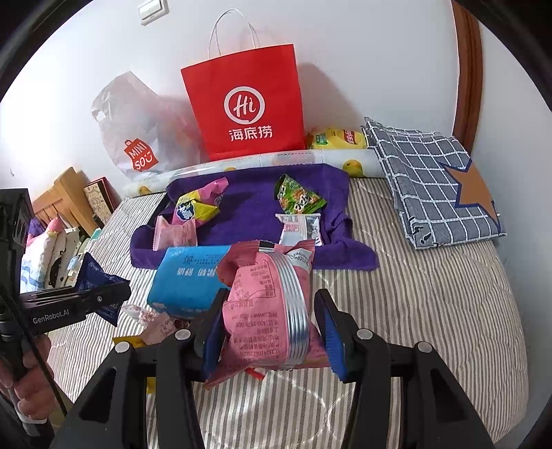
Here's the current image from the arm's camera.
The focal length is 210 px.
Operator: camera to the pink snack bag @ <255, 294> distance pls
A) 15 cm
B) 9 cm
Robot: B) 9 cm
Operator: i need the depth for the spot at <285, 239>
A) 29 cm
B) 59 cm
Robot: A) 29 cm
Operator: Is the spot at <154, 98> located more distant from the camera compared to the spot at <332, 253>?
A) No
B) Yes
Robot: B) Yes
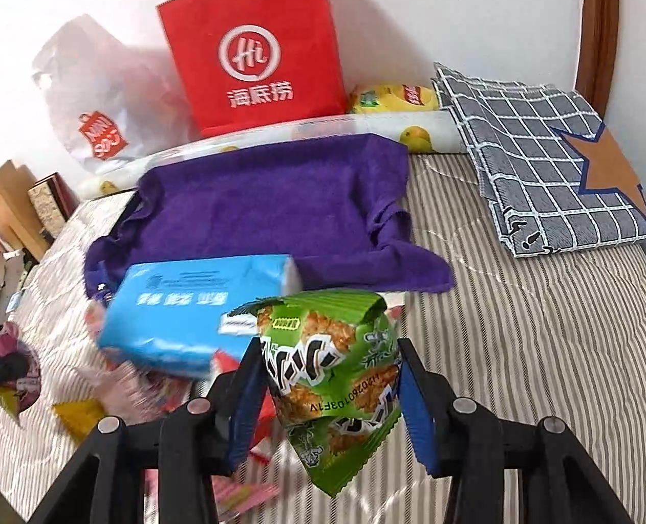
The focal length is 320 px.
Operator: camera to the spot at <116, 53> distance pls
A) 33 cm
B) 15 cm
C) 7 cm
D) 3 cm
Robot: A) 33 cm
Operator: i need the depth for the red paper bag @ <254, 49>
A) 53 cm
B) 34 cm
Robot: B) 34 cm
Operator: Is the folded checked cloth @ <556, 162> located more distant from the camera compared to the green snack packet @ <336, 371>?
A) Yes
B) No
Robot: A) Yes
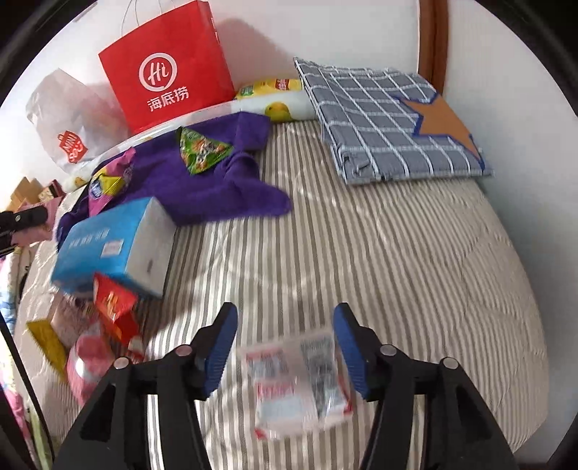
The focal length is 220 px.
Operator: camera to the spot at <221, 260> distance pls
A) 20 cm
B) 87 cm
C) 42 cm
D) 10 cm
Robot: A) 20 cm
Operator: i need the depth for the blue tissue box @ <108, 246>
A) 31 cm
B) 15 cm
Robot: B) 15 cm
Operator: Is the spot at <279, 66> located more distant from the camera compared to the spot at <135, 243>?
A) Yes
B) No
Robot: A) Yes
